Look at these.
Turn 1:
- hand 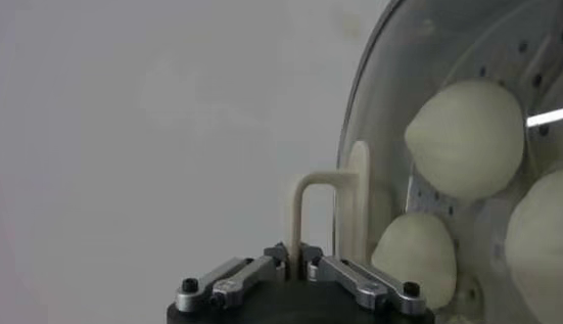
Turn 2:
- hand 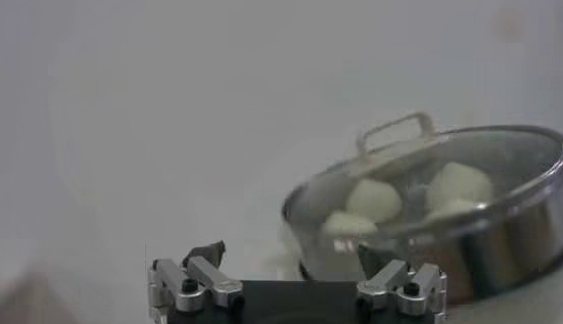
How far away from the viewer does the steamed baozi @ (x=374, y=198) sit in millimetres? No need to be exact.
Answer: about 455 mm
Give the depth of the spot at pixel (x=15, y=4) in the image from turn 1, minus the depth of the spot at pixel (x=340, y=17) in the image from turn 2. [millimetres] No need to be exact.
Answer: -141 mm
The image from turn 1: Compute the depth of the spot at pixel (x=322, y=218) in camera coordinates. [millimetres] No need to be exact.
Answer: about 532 mm
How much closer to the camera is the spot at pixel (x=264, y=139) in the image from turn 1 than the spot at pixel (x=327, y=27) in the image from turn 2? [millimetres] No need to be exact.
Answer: 144 mm
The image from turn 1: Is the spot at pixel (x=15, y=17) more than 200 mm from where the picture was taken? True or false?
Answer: true
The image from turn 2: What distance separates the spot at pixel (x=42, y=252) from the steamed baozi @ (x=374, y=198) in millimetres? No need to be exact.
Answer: about 648 mm
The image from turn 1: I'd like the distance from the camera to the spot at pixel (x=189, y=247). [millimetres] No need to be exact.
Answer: about 519 mm
